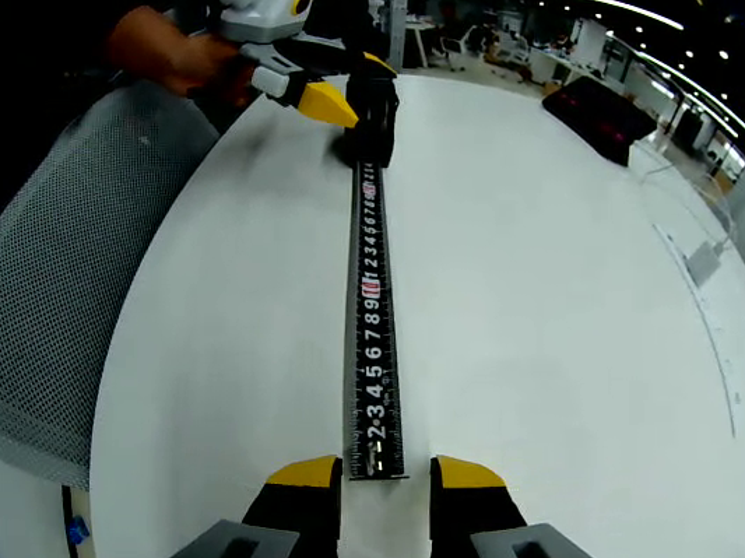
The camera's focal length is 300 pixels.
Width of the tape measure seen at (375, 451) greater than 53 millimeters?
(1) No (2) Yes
1
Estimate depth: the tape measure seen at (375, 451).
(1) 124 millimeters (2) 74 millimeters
1
